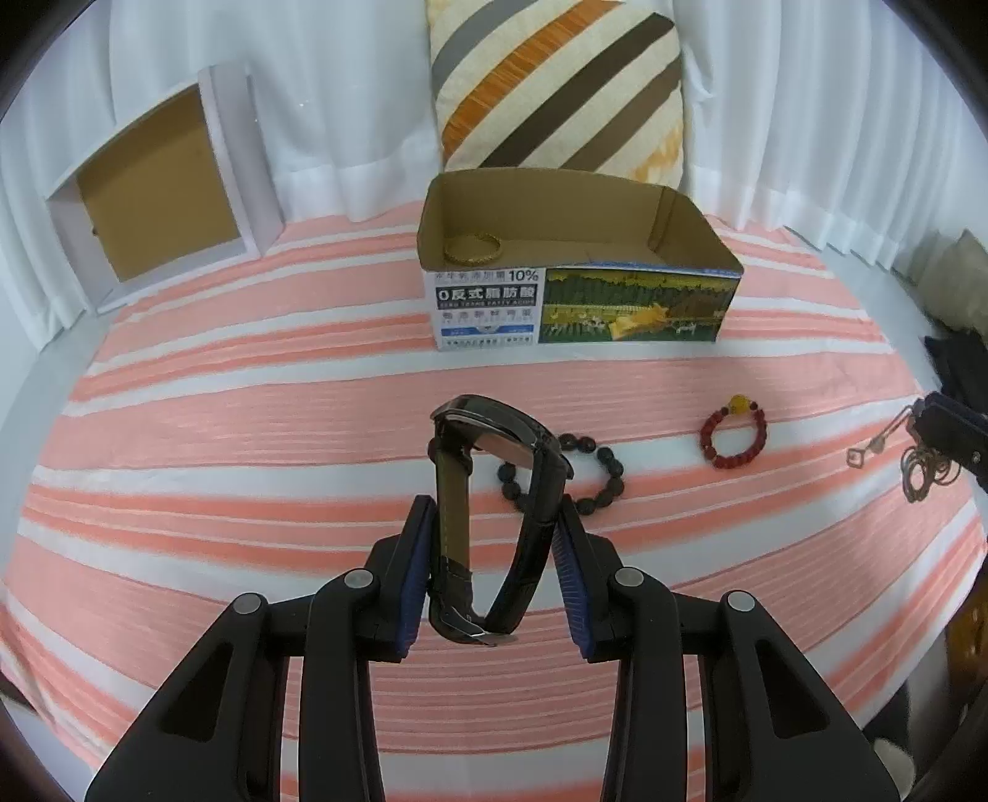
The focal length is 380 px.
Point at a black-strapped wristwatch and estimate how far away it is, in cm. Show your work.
Location: (471, 421)
Edge pixels: (438, 520), (556, 520)
Apparent span = 556 - 438 = 118 px
Physical span ≈ 3.3 cm
Distance from the camera = focal length × physical span / apparent span = 380 × 3.3 / 118 = 10.6 cm
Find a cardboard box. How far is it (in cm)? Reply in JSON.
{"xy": [526, 255], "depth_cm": 40.9}
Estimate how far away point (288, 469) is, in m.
0.24
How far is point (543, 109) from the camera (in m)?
0.38
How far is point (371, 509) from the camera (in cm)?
22.7
